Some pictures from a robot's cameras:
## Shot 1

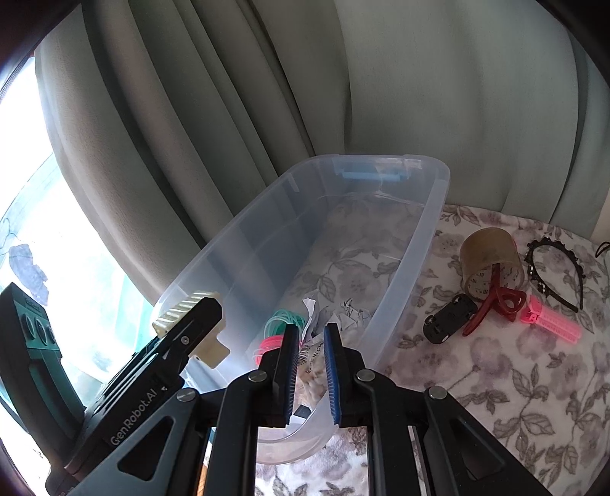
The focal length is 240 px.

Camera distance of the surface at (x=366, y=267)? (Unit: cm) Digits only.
36.2
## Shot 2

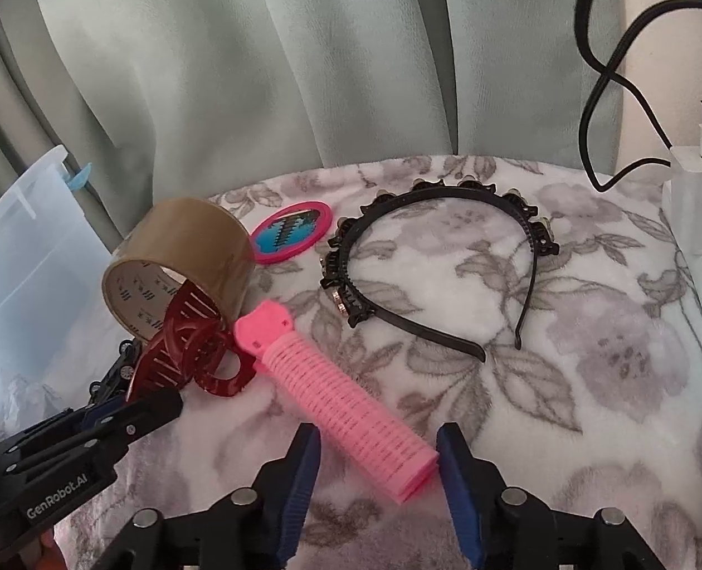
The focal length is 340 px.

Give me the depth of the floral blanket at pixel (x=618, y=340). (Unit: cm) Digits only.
11.7
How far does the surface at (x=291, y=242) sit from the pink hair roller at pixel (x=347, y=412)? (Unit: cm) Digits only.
15.7
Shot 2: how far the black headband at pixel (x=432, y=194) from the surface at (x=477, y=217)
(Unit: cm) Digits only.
4.0
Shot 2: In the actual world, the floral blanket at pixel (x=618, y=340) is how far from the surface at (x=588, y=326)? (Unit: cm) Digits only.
1.6
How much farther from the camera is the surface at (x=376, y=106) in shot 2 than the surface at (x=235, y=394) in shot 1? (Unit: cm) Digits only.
16.1
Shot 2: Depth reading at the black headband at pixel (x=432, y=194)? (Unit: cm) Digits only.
23.1
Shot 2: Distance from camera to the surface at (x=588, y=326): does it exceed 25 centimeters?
Nope.
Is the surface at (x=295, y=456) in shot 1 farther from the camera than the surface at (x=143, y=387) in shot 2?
Nope.
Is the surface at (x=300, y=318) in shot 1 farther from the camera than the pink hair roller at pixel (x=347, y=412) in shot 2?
Yep.
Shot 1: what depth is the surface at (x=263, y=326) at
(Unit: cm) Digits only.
32.6
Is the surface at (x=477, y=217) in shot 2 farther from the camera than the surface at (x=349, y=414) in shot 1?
Yep.
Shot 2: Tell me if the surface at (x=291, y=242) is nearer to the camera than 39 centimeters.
Yep.
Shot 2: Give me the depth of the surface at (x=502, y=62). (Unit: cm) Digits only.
17.4
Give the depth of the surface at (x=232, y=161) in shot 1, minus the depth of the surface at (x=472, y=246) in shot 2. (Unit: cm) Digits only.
12.7
